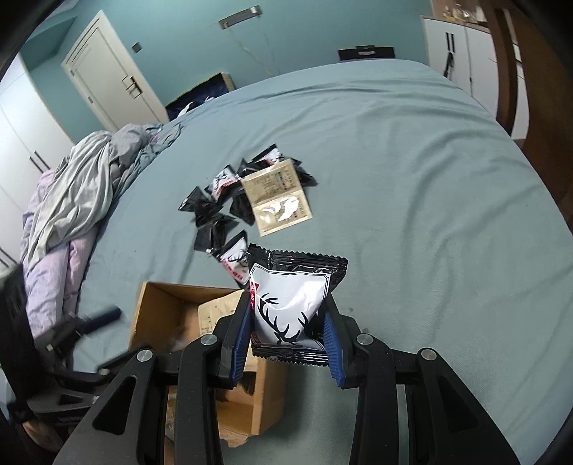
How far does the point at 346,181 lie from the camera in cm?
31.3

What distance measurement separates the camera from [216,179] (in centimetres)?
37.0

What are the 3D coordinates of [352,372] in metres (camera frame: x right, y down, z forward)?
(0.022, 0.043, 0.062)

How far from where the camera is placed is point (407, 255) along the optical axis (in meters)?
0.227

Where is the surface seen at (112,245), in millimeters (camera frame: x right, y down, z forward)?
(-468, 6, 461)

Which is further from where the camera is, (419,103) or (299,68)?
(299,68)

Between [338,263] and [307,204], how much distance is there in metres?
0.212

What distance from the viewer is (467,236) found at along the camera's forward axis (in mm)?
205

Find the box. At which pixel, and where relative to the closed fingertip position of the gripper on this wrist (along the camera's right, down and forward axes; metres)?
(161, 308), offset (-0.164, 0.049, 0.119)

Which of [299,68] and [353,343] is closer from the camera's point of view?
[353,343]

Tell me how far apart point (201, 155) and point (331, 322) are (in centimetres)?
56.1

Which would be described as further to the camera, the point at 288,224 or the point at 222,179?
the point at 222,179

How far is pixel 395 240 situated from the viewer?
24.1cm

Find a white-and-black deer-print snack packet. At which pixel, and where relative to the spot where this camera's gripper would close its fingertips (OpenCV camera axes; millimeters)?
(290, 300), offset (1, -10, -30)

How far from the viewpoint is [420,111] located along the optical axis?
1.145 ft

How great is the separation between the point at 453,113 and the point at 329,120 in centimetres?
29.7

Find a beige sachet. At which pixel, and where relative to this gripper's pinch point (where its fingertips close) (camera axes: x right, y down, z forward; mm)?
[279,197], offset (-10, -103, 185)

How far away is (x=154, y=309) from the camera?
238 mm

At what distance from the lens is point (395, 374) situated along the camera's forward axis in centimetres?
6.0

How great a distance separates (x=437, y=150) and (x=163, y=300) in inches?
18.89
